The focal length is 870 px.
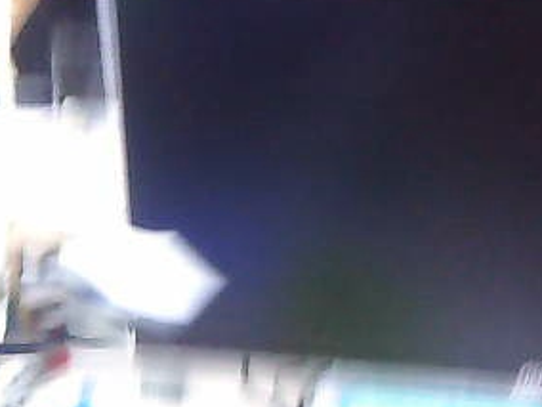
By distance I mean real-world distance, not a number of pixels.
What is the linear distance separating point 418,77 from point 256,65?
0.088 metres

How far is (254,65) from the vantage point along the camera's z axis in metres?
0.486

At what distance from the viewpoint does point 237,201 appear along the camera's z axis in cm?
52.6

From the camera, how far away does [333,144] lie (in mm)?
503

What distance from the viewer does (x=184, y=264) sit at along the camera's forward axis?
0.552 m

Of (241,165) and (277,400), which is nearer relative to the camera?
(241,165)

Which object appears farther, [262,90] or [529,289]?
[529,289]

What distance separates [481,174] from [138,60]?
0.672 ft

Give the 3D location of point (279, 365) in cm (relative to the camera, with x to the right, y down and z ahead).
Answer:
(0.6, 10.9, 58.3)

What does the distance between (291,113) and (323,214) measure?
0.220 feet

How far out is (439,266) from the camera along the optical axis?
0.534 meters

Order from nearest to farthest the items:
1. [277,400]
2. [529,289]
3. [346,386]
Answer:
1. [529,289]
2. [346,386]
3. [277,400]

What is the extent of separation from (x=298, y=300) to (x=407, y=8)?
194 millimetres

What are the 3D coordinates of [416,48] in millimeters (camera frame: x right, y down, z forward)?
(77, -82, 475)

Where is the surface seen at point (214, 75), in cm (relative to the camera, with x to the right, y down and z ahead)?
(-3.2, -7.2, 49.1)

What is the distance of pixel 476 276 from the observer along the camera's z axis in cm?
53.5

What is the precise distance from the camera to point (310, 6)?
46.9cm

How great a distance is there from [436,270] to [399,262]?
0.87 inches

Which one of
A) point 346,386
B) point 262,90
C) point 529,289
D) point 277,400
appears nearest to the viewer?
point 262,90

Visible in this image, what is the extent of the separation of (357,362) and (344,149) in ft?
0.501

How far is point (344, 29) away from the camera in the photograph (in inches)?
18.64

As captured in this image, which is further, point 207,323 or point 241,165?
point 207,323

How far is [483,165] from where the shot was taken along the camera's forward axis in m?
0.501
